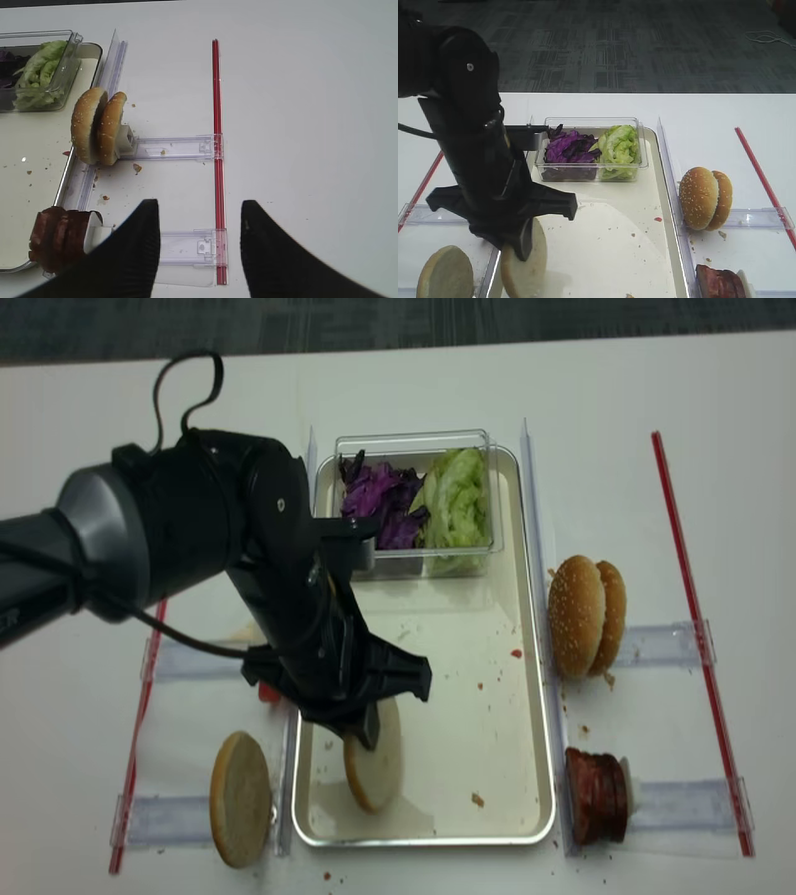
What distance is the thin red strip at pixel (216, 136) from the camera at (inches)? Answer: 15 inches
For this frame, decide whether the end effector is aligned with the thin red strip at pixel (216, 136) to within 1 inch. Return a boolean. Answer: false
